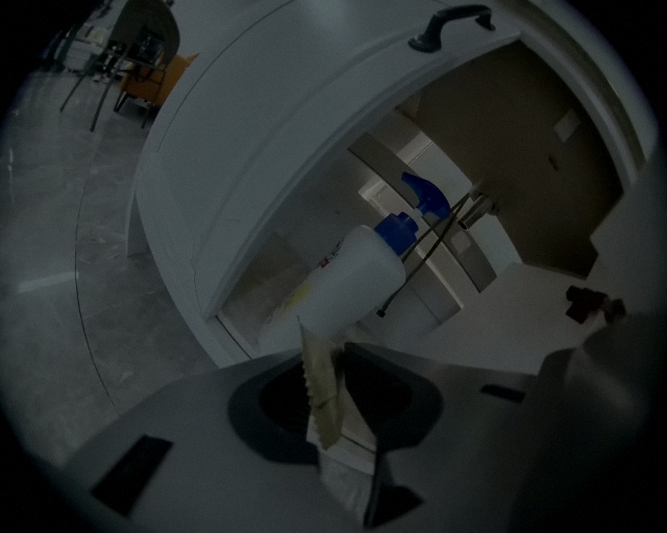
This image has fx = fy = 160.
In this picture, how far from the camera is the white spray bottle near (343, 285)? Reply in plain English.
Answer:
Maybe 3.7 inches.
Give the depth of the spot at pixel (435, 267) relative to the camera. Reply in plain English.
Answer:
Maybe 19.8 inches.
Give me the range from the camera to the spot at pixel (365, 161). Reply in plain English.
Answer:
Looks like 17.5 inches.
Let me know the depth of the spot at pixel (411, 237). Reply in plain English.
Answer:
I'd say 4.2 inches.
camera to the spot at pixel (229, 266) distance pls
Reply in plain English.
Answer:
The spot at pixel (229, 266) sits about 3.8 inches away.
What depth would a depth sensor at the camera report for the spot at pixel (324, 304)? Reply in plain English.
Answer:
About 3.9 inches.
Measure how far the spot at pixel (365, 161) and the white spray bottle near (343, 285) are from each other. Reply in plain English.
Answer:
Straight line: 19.9 inches.
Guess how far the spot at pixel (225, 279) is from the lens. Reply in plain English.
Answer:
4.0 inches.
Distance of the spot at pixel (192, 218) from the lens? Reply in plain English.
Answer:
About 4.0 inches.
